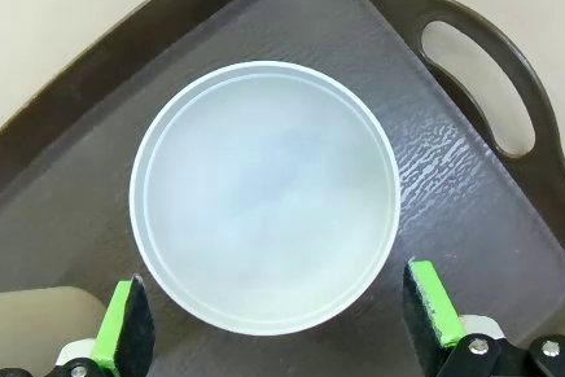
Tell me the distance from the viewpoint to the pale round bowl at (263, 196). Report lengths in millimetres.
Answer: It's 234 mm away.
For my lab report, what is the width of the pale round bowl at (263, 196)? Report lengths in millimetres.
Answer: About 115 mm, judging by the image.
